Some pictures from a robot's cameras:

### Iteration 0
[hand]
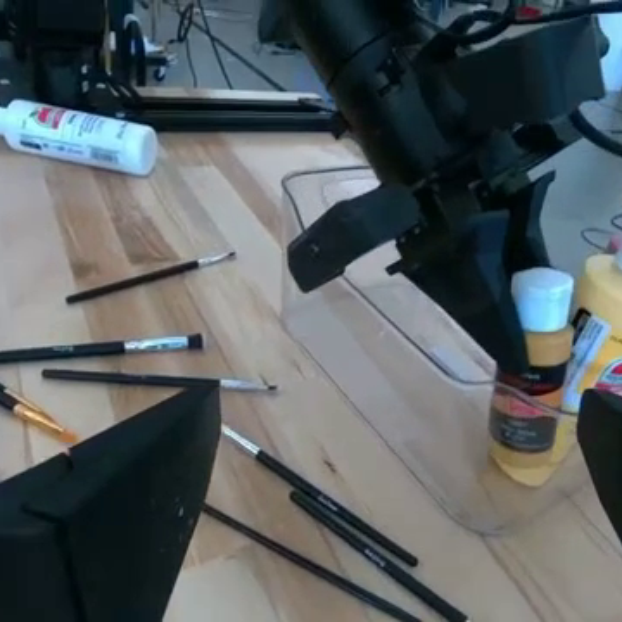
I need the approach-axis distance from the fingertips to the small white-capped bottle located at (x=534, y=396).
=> Along where the gripper points, the separation between its tips and the small white-capped bottle located at (x=534, y=396) is 14.3 cm.

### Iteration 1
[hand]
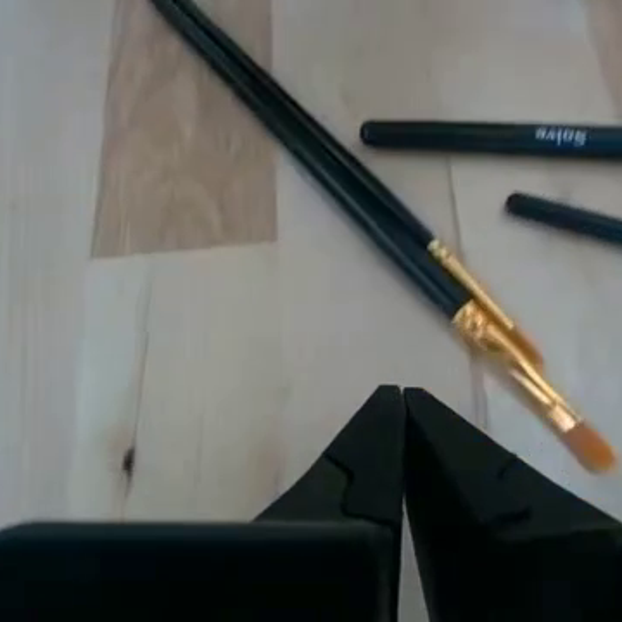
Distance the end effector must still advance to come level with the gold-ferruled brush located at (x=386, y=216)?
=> Moving straight along its axis, the tool tip reaches the level of the gold-ferruled brush located at (x=386, y=216) after 3.5 cm.
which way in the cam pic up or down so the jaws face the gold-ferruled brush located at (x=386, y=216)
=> In image space, the end effector points at the gold-ferruled brush located at (x=386, y=216) after moving up.
